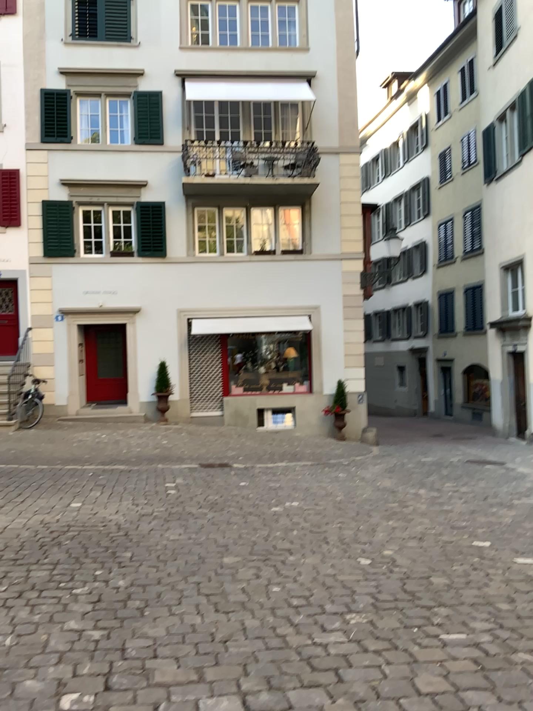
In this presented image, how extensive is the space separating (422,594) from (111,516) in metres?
2.74

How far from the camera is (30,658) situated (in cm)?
260

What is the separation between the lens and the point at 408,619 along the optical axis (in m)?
3.02

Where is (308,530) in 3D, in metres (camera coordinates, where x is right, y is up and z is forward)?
(0.33, -1.43, 4.62)

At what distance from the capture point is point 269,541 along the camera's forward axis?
171 inches

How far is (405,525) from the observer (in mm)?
4738

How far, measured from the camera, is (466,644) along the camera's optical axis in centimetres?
276

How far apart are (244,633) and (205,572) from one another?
0.88 m

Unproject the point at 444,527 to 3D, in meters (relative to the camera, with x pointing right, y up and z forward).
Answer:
(1.41, -1.41, 4.65)

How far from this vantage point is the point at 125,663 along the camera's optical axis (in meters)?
2.56

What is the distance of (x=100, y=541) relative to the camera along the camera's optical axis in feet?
14.1

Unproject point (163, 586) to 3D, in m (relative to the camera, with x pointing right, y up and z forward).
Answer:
(-0.59, -1.39, 3.46)

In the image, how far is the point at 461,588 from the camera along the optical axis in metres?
3.45

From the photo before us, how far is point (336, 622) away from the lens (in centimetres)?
298
